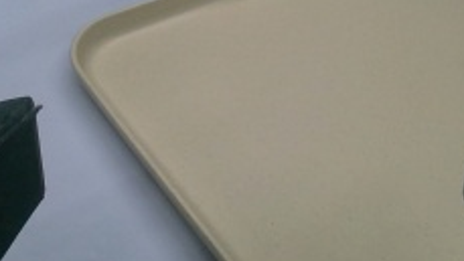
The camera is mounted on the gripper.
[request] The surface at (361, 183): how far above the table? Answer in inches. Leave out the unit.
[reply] 0.0
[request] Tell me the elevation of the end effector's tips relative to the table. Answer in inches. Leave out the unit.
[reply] 2.7
